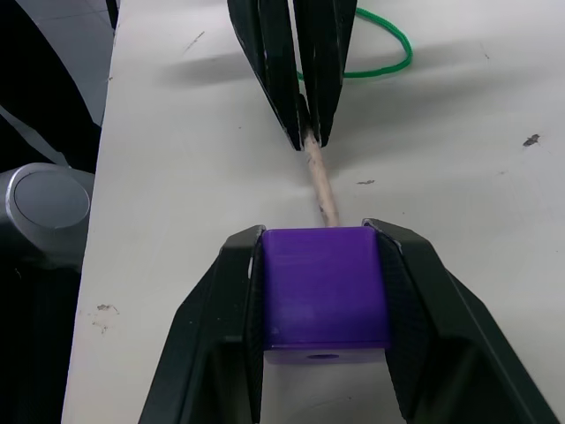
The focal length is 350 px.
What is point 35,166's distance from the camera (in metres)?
0.287

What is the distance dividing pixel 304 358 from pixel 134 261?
66 millimetres

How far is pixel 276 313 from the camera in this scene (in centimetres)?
7.4

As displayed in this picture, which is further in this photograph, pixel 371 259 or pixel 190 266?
pixel 190 266

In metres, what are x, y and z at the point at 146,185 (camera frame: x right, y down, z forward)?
(-0.051, -0.009, 0.129)

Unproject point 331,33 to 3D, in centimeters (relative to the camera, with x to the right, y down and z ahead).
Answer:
(1.4, -4.9, 9.6)

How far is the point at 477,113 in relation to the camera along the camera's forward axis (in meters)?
0.130

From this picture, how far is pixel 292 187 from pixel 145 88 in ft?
0.289

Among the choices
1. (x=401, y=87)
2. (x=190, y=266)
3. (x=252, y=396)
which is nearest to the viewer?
(x=252, y=396)

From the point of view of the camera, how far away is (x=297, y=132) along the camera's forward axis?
114 millimetres

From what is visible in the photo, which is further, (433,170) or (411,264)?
(433,170)

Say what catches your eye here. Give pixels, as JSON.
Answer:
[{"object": "green lace", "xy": [383, 71]}]

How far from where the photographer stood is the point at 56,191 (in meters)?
0.285

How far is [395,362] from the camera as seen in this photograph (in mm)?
71

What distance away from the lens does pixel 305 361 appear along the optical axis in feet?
0.290

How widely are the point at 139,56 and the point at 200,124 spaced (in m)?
0.060

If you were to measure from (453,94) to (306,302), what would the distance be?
0.109 metres

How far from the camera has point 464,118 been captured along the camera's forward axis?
0.424 ft
